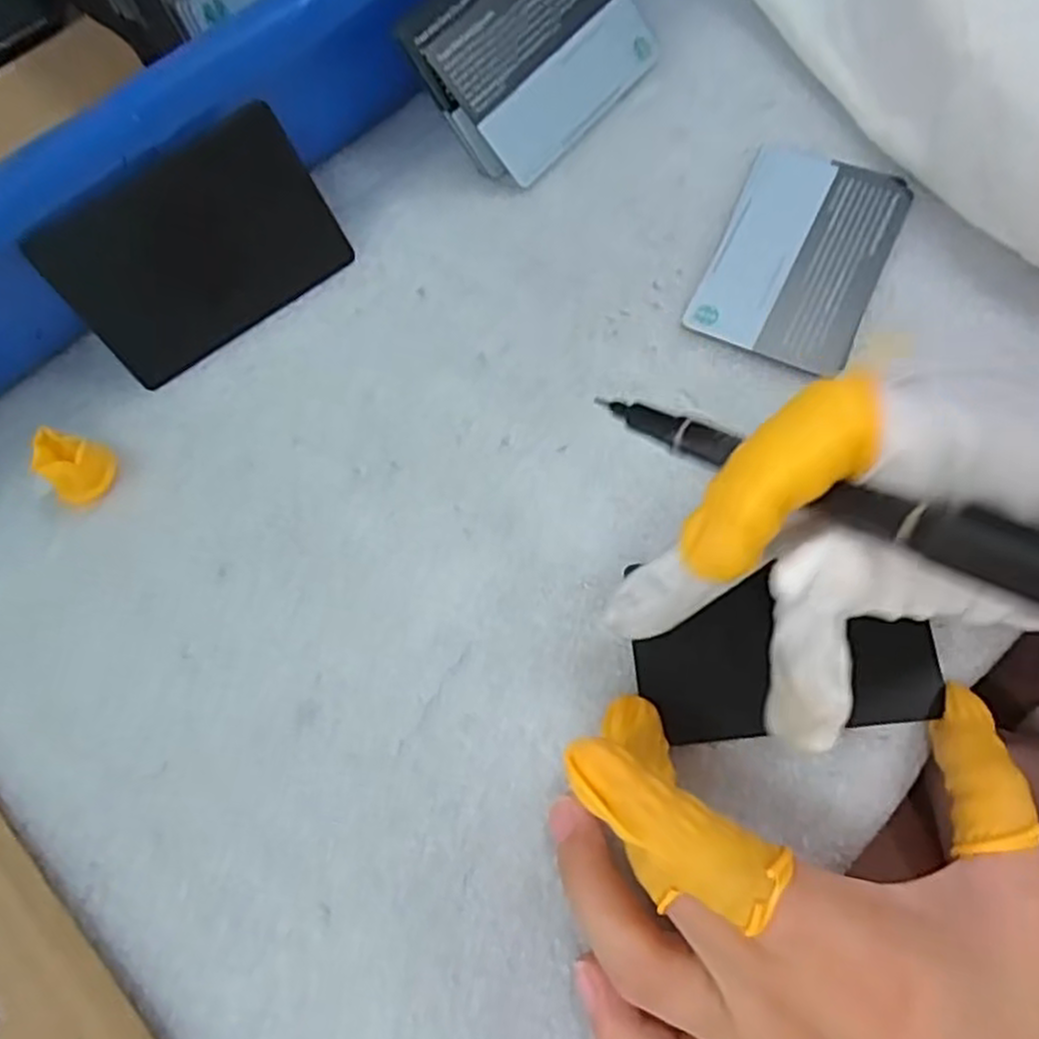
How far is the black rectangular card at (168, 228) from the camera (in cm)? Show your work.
Edges: (80, 319), (309, 171)
True size: about 8.8 cm
Size in the image = sqrt((309 - 80)^2 + (319 - 171)^2) = 273 px
Focal length: about 770 px
Depth = focal length * true size / size in the image = 770 * 8.8 / 273 = 24.8 cm
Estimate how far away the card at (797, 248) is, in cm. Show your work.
Edges: (838, 160), (757, 356)
True size: about 7.3 cm
Size in the image = sqrt((838 - 757)^2 + (356 - 160)^2) = 212 px
Depth = focal length * true size / size in the image = 770 * 7.3 / 212 = 26.5 cm
